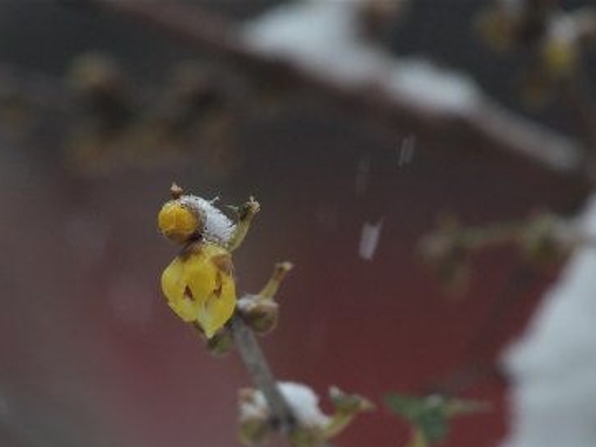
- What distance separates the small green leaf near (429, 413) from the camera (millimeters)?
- It's about 385 mm away.
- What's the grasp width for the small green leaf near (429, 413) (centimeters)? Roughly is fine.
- I'd put it at 1 cm.
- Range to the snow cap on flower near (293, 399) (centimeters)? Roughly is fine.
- The snow cap on flower near (293, 399) sits about 35 cm away.
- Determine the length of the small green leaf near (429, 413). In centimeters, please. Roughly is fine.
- Maybe 2 cm.
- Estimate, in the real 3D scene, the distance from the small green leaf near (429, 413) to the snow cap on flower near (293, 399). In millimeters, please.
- Close to 46 mm.
